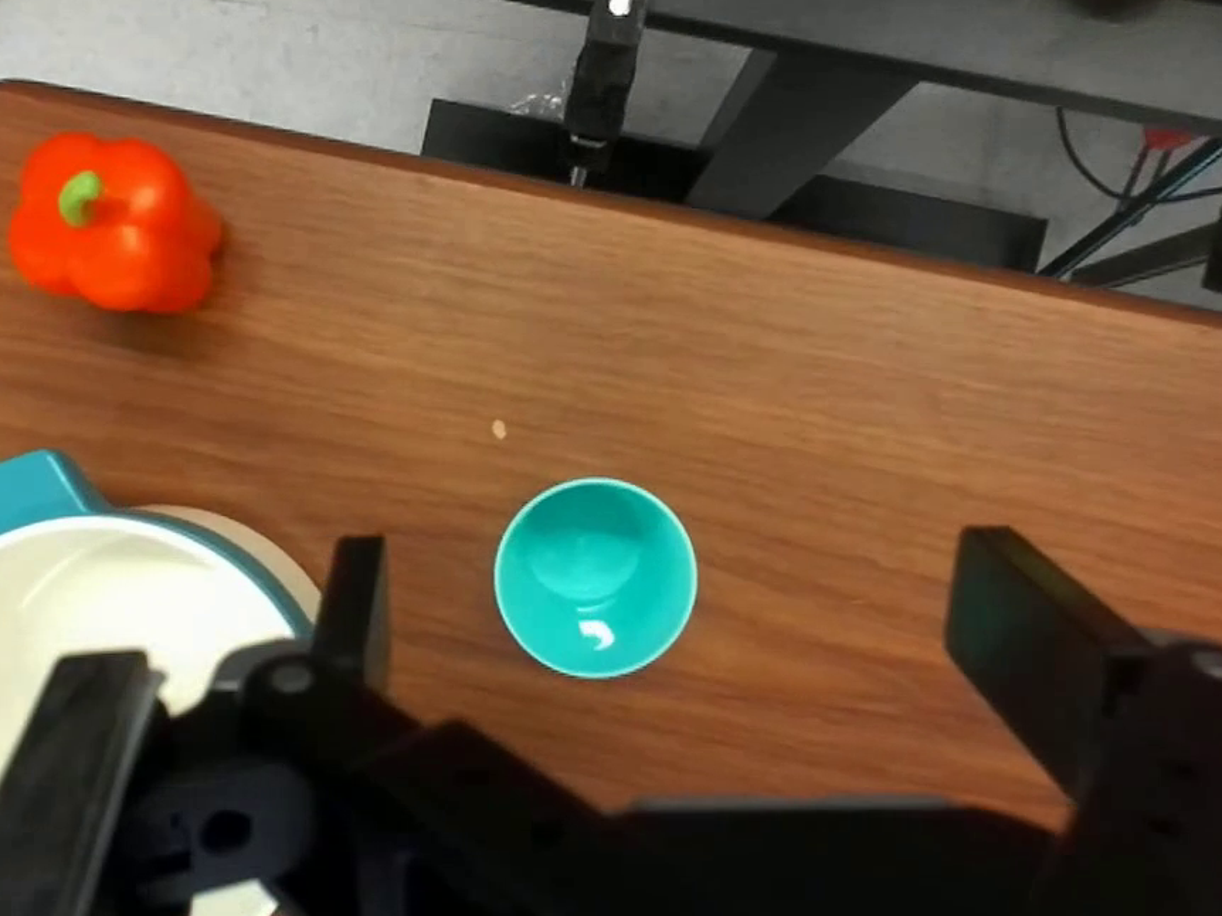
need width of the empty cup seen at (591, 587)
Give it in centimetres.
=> Probably around 5.8 centimetres.
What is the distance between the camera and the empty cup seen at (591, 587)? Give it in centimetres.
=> Around 32.0 centimetres.
